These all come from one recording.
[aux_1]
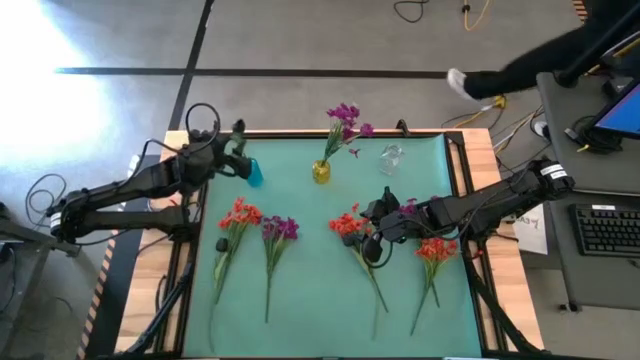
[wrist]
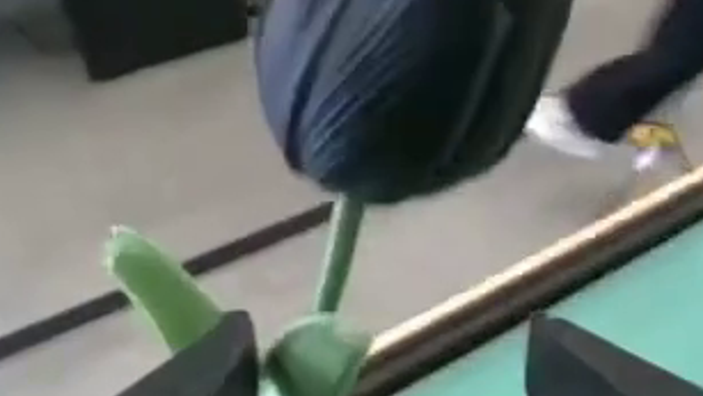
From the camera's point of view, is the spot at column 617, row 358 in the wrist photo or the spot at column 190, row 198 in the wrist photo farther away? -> spot at column 190, row 198 in the wrist photo
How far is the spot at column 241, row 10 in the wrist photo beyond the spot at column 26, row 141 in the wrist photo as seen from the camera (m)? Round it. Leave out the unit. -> 0.4
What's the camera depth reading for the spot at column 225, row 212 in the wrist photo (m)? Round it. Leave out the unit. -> 2.0
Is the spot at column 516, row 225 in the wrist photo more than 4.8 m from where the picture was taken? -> No.
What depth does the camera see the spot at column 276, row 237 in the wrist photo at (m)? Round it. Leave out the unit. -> 2.0
